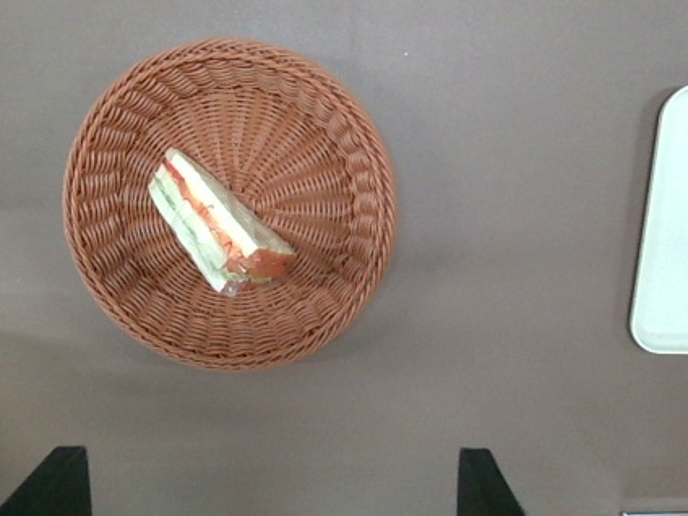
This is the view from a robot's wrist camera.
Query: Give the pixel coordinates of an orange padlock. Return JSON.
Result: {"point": null}
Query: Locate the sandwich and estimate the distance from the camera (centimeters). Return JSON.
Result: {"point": [218, 223], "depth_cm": 50.7}
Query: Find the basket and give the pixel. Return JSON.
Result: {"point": [109, 250]}
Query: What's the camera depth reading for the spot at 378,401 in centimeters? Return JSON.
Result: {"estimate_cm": 65.5}
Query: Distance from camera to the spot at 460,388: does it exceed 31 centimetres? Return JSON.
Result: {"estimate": true}
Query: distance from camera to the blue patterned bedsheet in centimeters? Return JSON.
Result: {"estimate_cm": null}
